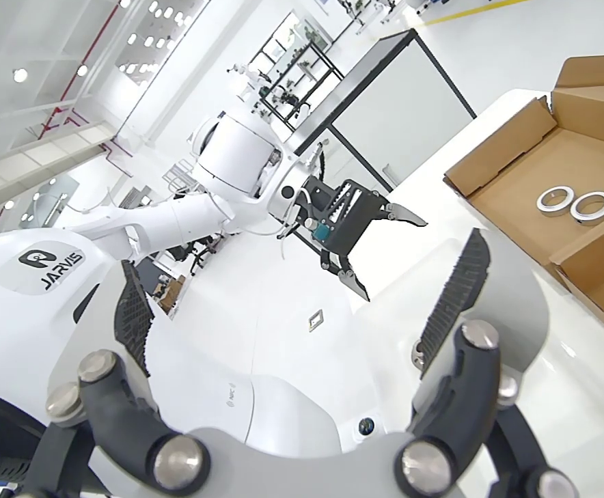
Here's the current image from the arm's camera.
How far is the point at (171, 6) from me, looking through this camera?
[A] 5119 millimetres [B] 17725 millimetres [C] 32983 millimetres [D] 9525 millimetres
[A] 5119 millimetres
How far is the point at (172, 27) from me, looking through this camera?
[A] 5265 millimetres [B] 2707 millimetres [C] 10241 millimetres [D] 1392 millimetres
[A] 5265 millimetres
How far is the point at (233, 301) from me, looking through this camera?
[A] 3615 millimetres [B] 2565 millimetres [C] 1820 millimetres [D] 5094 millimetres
[A] 3615 millimetres
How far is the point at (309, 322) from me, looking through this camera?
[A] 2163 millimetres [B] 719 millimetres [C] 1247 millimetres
[A] 2163 millimetres
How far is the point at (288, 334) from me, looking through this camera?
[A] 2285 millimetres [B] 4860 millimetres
[A] 2285 millimetres
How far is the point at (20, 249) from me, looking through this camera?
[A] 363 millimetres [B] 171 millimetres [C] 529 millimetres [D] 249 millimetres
[A] 363 millimetres
